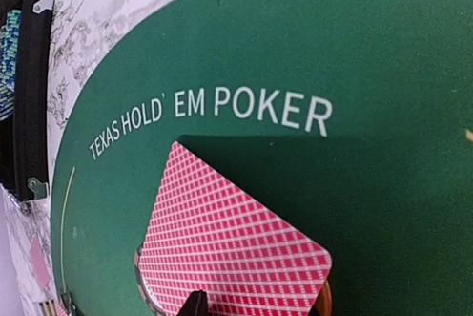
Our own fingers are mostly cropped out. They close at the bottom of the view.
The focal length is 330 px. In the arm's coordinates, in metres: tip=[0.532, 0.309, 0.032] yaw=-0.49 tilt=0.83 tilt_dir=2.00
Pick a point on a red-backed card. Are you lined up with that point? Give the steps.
Red-backed card: at (215, 241)
Spot straight below the gripper: (247, 304)
Gap right in the picture ≈ -0.011 m
Gap up in the picture ≈ 0.019 m
Picture right, in the arm's axes = (cos(yaw), sin(yaw)) = (cos(-0.49), sin(-0.49)) = (0.882, -0.471)
Picture up, in the arm's axes = (-sin(yaw), cos(yaw)) = (0.471, 0.882)
Move = gap right · picture right + gap up · picture up = -0.011 · (0.882, -0.471) + 0.019 · (0.471, 0.882) = (-0.001, 0.022) m
Target = tip + move = (0.532, 0.309) + (-0.001, 0.022) = (0.531, 0.331) m
Length of the move = √((-0.001)² + 0.022²) = 0.022 m
Lined up (within 0.02 m)? 0.022 ≥ 0.02, so no
